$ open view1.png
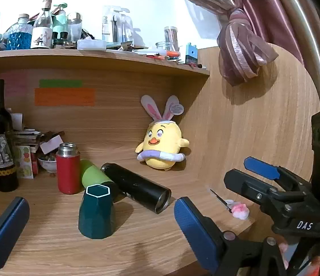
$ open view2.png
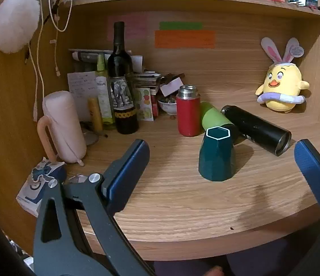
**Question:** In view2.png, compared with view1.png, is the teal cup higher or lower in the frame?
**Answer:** higher

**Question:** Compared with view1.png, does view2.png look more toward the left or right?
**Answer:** left

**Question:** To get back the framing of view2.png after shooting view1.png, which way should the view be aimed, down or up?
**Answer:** down

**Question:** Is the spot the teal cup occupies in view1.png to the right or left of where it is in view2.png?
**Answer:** left

